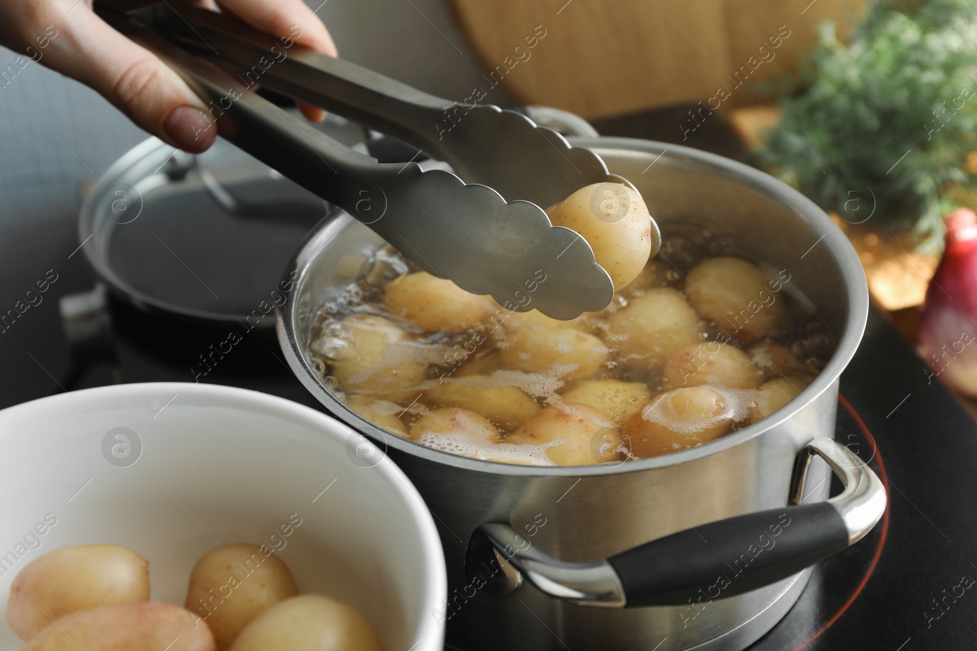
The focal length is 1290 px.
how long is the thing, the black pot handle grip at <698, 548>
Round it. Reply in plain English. 13 cm end to end.
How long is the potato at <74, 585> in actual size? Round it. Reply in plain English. Approximately 5 cm.
